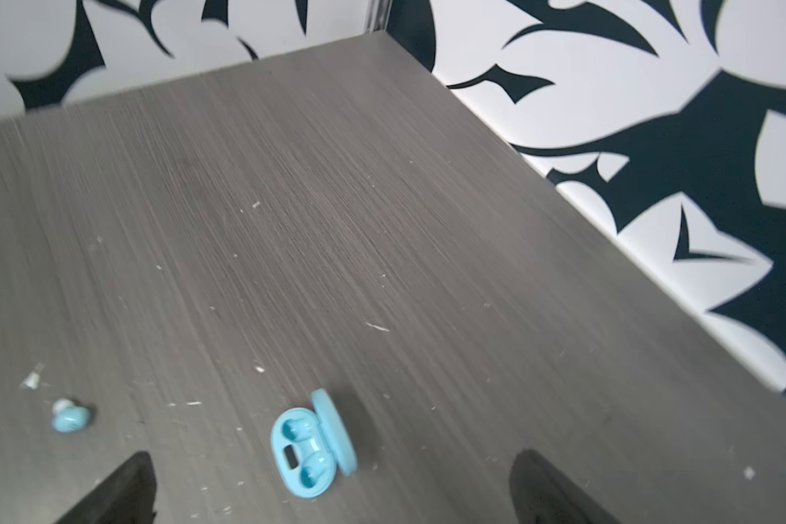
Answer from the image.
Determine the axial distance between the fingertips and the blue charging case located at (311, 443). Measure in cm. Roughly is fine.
13 cm
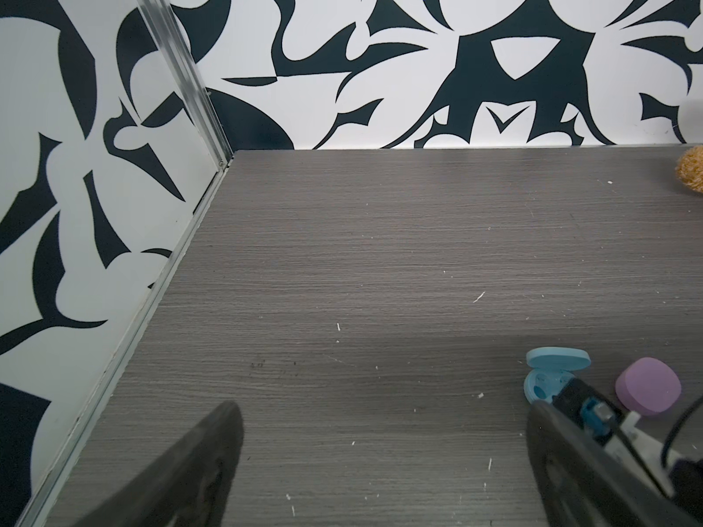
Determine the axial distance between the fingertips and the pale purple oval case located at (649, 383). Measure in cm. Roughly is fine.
15 cm
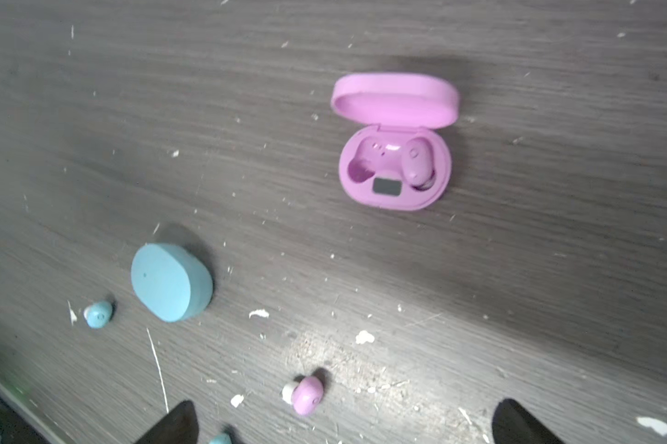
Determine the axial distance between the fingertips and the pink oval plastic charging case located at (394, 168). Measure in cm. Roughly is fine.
10 cm
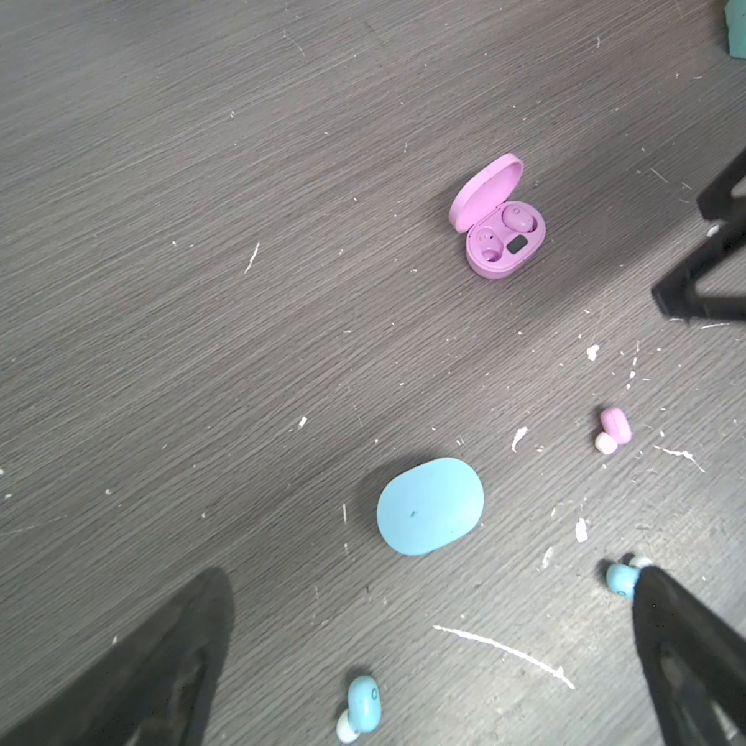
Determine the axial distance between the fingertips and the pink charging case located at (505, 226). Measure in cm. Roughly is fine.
23 cm
